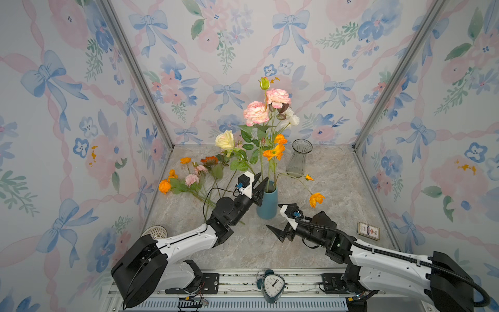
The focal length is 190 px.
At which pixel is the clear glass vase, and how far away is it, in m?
(295, 167), 1.114 m
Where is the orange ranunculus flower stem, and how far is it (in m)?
(172, 183), 1.010 m
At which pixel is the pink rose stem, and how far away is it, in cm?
(189, 179), 99.6 cm
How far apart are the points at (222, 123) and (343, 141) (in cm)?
77.5
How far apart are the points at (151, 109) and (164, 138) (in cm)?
21.1
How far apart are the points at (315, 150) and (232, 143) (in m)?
0.740
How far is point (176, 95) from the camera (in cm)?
100.4
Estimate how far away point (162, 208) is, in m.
0.968
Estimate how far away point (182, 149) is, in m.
1.219
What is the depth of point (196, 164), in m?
1.073
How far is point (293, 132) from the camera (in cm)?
120.2
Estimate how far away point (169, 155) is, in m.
1.249
